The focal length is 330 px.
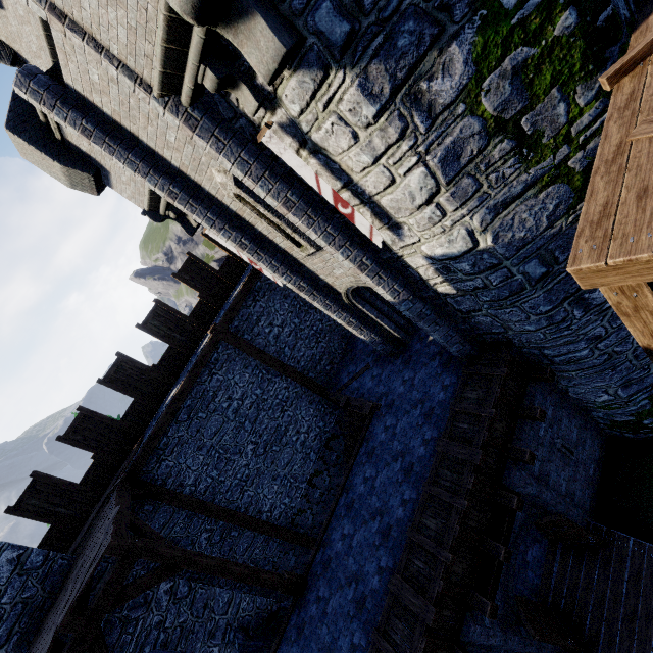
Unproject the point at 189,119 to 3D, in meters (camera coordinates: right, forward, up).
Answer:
(-2.19, 5.21, 3.30)

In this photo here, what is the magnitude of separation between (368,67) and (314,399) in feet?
35.3

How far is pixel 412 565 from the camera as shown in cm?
680

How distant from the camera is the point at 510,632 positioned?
278 inches

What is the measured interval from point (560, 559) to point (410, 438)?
17.6 feet

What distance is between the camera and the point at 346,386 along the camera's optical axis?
12164 millimetres

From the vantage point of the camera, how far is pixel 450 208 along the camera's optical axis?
532 centimetres

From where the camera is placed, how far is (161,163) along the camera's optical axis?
766 cm

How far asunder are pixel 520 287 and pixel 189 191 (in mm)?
7608

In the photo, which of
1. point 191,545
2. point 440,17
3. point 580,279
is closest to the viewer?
point 580,279

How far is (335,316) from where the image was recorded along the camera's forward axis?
9984 millimetres

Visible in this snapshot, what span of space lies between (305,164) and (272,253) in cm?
377

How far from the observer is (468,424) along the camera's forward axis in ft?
24.7

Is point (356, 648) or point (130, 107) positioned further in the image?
point (356, 648)

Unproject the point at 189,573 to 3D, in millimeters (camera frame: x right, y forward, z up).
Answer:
(-4364, 10383, -7868)

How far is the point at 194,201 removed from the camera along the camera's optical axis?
7.88 m

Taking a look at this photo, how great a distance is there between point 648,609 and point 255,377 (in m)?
11.7

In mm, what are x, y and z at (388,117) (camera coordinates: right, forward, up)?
(854, 4516, 2886)

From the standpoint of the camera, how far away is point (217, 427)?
1104cm

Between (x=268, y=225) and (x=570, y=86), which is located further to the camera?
(x=268, y=225)

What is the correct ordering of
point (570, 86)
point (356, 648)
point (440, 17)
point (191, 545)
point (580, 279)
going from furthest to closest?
point (191, 545) → point (356, 648) → point (570, 86) → point (440, 17) → point (580, 279)

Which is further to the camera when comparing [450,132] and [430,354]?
[430,354]

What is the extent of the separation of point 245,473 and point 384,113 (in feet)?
36.9
